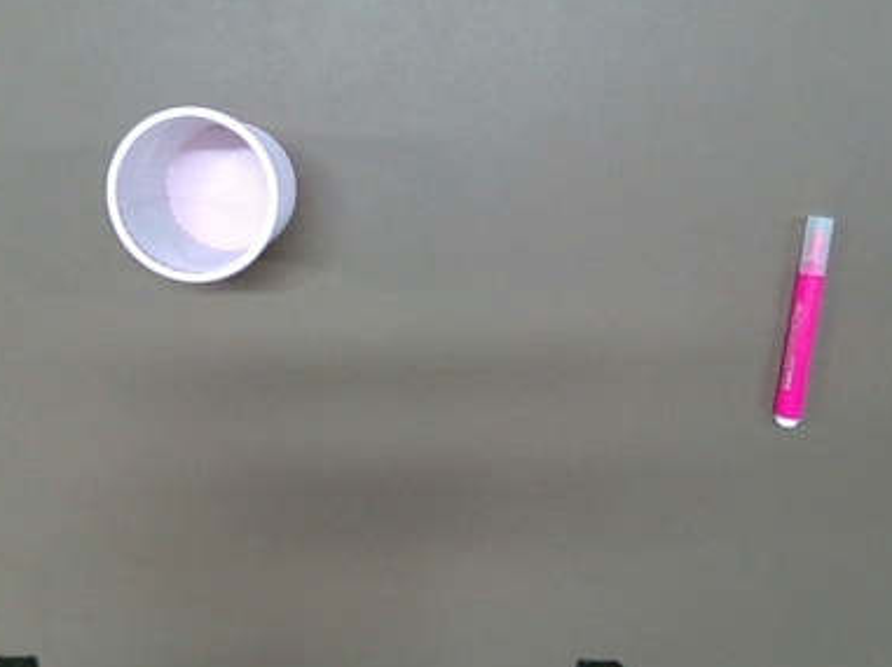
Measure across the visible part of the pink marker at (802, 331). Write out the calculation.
Real size ≈ 13.2 cm
Edge pixels: (786, 427), (822, 215)
Size in the image = √((822 - 786)² + (427 - 215)²) = 215 px
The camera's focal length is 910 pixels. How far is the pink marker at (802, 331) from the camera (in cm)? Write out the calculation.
Depth = focal length × real size / size in the image = 910 × 13.2 / 215 = 55.9 cm
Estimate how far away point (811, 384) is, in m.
0.569
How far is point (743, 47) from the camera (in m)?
0.529
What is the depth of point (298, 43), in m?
0.543
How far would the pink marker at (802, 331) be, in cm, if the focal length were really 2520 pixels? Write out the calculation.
Depth = focal length × real size / size in the image = 2520 × 13.2 / 215 = 154.7 cm
